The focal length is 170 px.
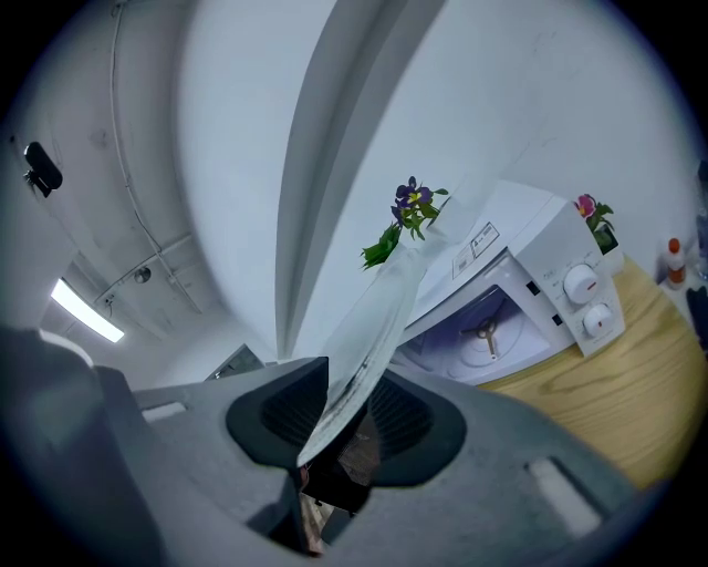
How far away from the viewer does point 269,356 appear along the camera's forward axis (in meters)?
2.51

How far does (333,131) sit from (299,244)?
19.83 inches

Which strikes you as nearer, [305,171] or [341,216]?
[305,171]

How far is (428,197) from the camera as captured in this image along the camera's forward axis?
0.872ft

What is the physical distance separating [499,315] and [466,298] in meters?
0.24

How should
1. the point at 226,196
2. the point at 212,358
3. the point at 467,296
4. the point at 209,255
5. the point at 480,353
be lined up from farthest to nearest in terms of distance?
the point at 212,358 > the point at 209,255 > the point at 226,196 > the point at 480,353 > the point at 467,296

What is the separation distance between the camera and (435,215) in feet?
0.93

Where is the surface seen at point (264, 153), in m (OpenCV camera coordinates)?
(-0.267, -0.392, 0.406)

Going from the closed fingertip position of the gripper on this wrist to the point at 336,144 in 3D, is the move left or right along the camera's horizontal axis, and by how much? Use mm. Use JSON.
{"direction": "left", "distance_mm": 41}

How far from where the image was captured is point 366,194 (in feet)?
1.65

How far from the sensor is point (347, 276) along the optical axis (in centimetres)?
75.4

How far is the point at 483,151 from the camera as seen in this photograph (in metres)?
0.28

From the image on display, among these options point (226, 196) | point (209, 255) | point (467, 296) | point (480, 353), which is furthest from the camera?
point (209, 255)

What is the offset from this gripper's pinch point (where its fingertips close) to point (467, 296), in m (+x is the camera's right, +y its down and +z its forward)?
(0.167, -0.032, 0.099)

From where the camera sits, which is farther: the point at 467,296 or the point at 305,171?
the point at 305,171

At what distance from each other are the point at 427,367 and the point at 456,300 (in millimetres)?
278

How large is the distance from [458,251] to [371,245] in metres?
0.35

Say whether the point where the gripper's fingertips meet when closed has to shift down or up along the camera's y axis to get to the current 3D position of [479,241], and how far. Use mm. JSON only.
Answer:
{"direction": "up", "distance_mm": 113}

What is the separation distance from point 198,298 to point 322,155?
3.02 m

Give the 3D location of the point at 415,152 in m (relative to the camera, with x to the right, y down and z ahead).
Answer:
(0.168, -0.343, 0.365)

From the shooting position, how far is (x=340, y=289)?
832mm

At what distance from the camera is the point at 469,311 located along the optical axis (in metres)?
0.44

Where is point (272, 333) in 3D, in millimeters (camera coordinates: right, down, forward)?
(-771, 512, 1499)

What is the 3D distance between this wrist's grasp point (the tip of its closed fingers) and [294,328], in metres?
1.53

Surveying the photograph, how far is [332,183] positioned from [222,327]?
307.8cm

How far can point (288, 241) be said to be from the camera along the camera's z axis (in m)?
0.69

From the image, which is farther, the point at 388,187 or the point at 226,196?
the point at 226,196
